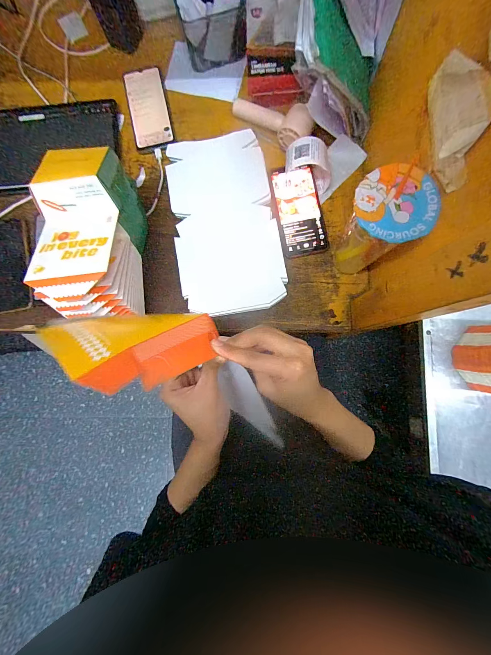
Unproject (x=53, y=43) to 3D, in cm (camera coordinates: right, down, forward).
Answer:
(-37.9, -56.0, 52.4)

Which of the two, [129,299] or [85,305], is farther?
[129,299]

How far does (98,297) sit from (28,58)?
0.55 metres

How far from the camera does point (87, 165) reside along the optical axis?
0.35m

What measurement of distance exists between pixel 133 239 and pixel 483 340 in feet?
1.89

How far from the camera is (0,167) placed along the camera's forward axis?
52.6 cm

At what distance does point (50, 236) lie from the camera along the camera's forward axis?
0.37 meters

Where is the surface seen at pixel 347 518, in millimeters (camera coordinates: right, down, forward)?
(133, 250, 348)

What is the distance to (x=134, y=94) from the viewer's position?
505 millimetres

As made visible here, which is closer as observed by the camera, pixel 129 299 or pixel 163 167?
pixel 129 299

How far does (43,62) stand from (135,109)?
0.22 meters

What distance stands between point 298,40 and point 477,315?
507 millimetres

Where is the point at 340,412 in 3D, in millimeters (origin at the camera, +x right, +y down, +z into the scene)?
(112, 100, 314)

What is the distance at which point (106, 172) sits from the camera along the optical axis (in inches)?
14.46

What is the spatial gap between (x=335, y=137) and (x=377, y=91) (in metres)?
0.08

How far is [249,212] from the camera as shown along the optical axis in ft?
1.59

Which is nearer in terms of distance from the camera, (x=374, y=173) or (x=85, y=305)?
(x=374, y=173)

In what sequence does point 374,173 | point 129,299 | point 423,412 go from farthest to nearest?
1. point 423,412
2. point 129,299
3. point 374,173

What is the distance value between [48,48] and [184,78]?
27.5cm

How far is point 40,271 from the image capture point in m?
0.34

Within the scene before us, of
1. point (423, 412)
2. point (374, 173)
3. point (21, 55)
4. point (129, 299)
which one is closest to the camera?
point (374, 173)

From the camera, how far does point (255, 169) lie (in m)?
0.48

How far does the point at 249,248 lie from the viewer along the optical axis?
0.48 meters
